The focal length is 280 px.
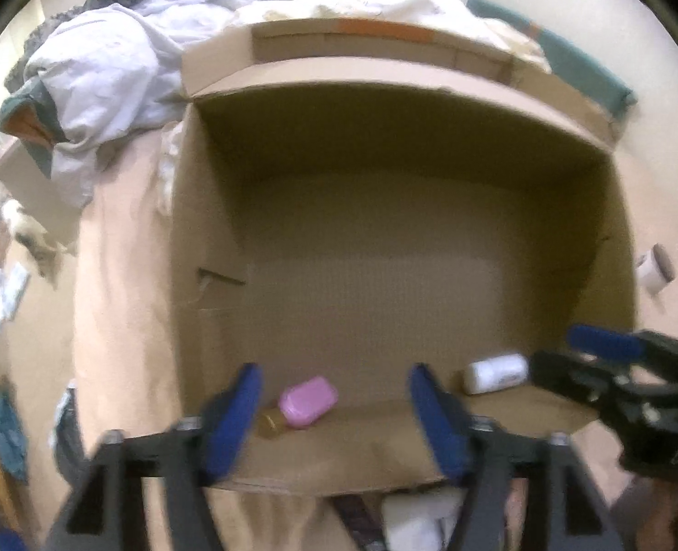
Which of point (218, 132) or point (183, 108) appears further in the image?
point (183, 108)

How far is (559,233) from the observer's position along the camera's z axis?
0.195 meters

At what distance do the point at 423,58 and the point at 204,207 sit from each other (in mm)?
262

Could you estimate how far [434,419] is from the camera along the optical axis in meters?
0.081

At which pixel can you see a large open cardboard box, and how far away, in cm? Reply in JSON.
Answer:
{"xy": [411, 133], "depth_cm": 14.6}

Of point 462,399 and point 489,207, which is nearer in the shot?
point 462,399

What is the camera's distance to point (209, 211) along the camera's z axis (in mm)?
133

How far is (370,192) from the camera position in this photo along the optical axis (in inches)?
8.18

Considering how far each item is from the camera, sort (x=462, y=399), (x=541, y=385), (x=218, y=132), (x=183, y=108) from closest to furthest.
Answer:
1. (x=541, y=385)
2. (x=218, y=132)
3. (x=462, y=399)
4. (x=183, y=108)

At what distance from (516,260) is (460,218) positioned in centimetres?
6.4

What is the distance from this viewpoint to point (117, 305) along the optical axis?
202 mm

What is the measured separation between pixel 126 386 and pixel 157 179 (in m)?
0.233

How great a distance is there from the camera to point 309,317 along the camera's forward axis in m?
0.195

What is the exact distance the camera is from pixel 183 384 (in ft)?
0.304

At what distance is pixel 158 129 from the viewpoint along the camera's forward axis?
328 millimetres

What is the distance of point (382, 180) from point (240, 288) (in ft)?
0.433

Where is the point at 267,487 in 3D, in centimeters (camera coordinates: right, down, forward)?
(-3.0, 8.8, 9.1)

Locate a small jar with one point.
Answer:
[657, 269]

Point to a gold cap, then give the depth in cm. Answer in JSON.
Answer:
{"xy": [272, 422], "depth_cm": 15.6}

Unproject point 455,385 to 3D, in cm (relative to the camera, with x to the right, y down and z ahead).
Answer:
(9.0, 8.3, 19.1)

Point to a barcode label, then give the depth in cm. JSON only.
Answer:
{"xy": [513, 377], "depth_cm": 17.4}
